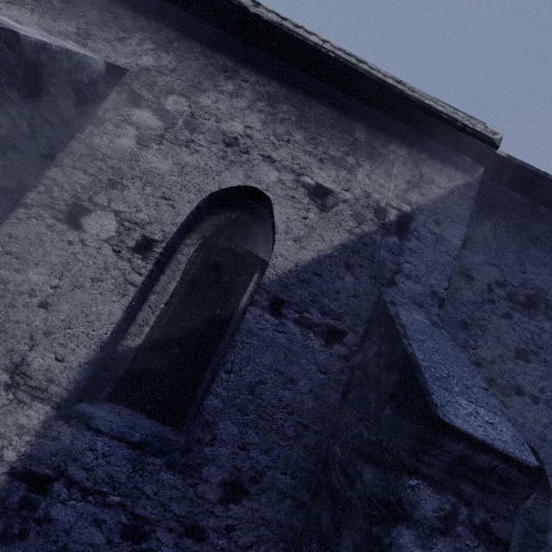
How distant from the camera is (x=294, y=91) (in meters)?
3.42

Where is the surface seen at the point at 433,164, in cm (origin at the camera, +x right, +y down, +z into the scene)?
(197, -140, 345)

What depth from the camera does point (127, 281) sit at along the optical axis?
265 cm

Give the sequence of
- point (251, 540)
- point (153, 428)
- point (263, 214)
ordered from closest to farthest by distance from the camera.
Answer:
point (251, 540), point (153, 428), point (263, 214)

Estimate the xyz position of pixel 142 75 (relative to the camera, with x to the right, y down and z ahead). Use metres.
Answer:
(-1.54, -2.31, 3.18)

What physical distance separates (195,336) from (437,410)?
2263mm

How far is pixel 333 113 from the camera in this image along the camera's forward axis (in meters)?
3.42

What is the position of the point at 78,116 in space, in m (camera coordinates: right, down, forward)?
(-2.03, -1.64, 2.83)

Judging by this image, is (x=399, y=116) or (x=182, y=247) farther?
(x=399, y=116)

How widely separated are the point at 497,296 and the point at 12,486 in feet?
17.4

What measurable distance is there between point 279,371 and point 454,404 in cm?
144

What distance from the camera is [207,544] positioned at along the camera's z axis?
89.4 inches

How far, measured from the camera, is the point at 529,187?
3.74m

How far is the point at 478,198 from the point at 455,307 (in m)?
1.63

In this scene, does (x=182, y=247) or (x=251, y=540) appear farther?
(x=182, y=247)

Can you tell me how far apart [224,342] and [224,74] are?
3.17 m

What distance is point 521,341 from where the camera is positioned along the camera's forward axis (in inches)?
136

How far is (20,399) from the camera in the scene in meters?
2.32

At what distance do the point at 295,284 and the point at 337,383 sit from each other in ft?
3.47

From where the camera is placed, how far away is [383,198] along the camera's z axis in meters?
3.24

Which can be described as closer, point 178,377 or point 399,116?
point 178,377

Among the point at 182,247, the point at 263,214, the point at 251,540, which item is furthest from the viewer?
the point at 263,214

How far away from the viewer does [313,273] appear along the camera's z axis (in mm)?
2918
